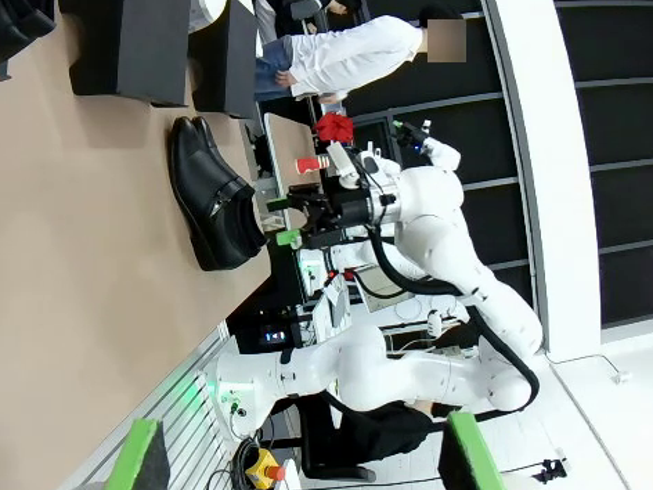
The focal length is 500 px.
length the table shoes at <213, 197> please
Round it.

0.27 meters

